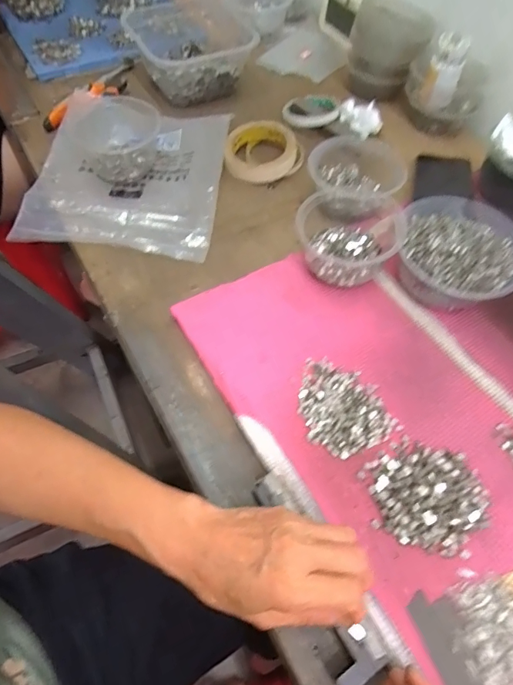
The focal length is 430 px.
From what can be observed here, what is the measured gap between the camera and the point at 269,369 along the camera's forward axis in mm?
429

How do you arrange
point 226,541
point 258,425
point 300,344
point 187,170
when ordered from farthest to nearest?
point 187,170 > point 300,344 > point 258,425 > point 226,541

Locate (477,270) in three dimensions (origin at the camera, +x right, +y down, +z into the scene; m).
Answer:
(0.221, -0.072, 0.429)

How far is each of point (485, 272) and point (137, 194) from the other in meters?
0.420

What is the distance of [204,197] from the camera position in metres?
0.541

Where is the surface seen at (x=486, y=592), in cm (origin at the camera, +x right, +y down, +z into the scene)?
(17.8, 19.3, 33.2)

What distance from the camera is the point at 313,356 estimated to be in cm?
43.3

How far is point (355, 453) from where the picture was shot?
0.385 meters

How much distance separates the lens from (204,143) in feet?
1.944

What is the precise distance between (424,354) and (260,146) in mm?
375

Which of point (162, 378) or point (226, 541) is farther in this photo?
point (162, 378)

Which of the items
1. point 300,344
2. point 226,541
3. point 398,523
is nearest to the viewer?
point 226,541

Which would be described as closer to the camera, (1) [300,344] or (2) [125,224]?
(1) [300,344]

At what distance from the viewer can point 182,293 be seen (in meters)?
0.484

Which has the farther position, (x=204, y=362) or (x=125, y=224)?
(x=125, y=224)

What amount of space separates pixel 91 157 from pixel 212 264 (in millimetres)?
237

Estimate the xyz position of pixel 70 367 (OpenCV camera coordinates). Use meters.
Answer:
(-0.477, 0.064, 1.103)

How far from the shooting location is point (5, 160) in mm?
782

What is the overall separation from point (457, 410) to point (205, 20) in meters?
0.707

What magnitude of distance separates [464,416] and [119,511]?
0.318m

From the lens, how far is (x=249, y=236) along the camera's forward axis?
1.755 feet

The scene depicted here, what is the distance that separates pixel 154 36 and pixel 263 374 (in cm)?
63.3

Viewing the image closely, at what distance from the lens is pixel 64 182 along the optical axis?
563mm
